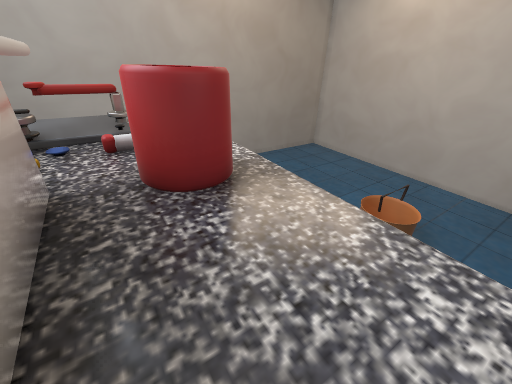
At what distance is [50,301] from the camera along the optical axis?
138mm

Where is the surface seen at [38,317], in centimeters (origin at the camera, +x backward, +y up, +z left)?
(-12.9, -6.8, 11.8)

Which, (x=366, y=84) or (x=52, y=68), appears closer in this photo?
(x=52, y=68)

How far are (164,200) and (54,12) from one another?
2174 millimetres

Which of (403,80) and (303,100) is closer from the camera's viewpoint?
(403,80)

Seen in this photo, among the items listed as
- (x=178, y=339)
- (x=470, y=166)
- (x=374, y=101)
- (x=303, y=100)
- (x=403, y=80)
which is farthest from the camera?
(x=303, y=100)

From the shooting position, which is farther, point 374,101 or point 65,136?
point 374,101

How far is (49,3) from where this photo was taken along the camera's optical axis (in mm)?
1541

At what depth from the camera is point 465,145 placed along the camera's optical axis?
79.53 inches

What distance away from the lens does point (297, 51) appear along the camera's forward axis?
2.698 m

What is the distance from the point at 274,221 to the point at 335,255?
0.197 feet

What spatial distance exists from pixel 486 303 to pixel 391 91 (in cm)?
279.8

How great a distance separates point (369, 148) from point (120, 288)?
3.013 meters

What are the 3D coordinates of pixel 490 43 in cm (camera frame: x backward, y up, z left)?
(-175.8, 110.0, -173.8)

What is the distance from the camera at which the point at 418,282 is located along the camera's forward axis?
0.158 meters

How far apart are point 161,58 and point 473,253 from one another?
267.0 centimetres

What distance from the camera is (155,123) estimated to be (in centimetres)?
22.3

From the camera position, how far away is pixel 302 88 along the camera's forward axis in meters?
2.953

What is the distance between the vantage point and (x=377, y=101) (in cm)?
254.9

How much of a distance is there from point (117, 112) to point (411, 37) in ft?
8.847

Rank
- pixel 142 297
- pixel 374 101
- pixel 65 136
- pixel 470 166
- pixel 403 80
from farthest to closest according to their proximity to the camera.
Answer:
pixel 374 101 > pixel 403 80 > pixel 470 166 > pixel 65 136 > pixel 142 297

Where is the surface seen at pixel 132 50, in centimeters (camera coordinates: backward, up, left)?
(-187.6, 111.9, 97.6)

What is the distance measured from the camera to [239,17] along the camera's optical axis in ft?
7.252
